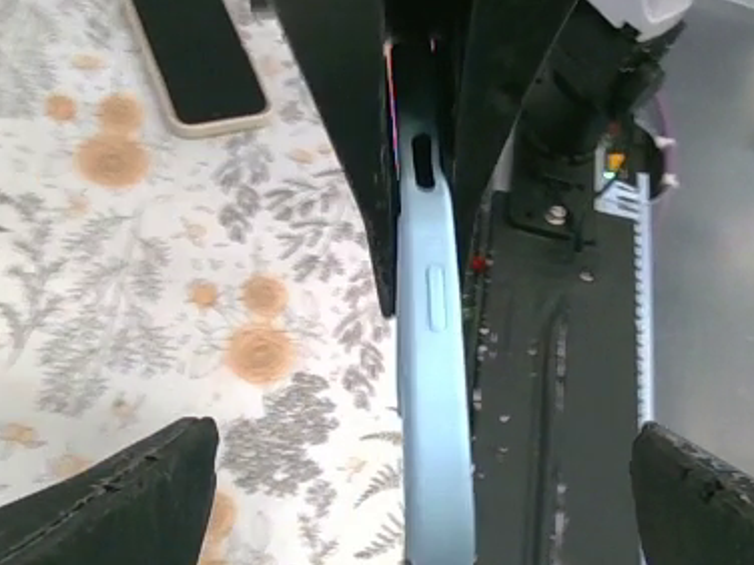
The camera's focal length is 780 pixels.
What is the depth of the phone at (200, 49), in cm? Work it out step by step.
Real size ≈ 7.4 cm
Endpoints: (149, 69), (239, 35)
Apparent size = √((239 - 149)² + (69 - 35)²) = 96 px
Depth = focal length × real size / apparent size = 780 × 7.4 / 96 = 60.1 cm
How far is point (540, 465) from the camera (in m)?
0.506
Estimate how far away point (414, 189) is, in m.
0.190
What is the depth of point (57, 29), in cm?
56.2
